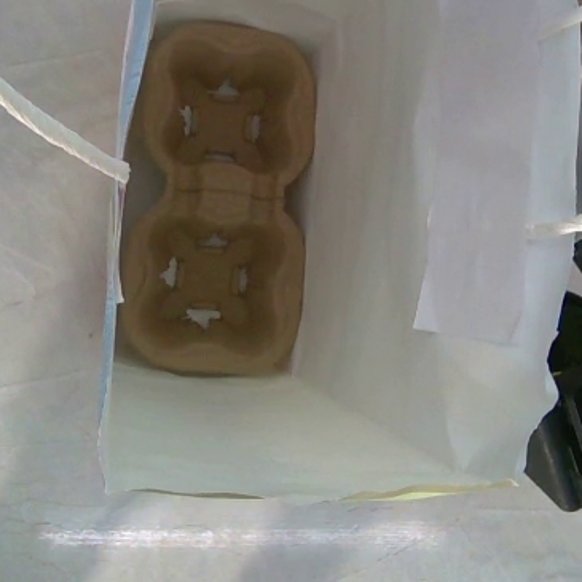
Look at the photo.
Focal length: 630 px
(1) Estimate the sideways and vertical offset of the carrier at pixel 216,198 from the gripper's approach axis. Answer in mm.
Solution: Left by 37 mm / down by 88 mm
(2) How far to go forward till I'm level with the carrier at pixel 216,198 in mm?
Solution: 272 mm
